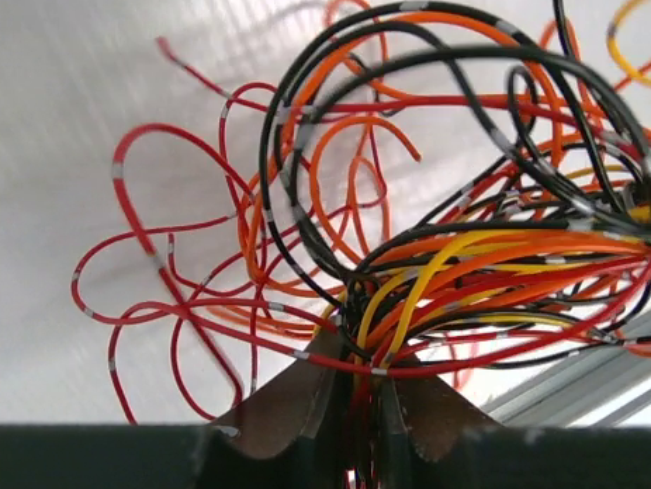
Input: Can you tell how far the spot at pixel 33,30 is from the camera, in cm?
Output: The depth is 14.6 cm.
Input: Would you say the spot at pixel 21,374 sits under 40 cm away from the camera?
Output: yep
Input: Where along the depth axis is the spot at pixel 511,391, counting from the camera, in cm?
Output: About 25.3 cm from the camera.
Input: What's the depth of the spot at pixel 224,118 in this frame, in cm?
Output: Looks like 16.6 cm.
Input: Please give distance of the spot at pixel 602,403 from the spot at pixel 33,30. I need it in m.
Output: My estimate is 0.277 m.
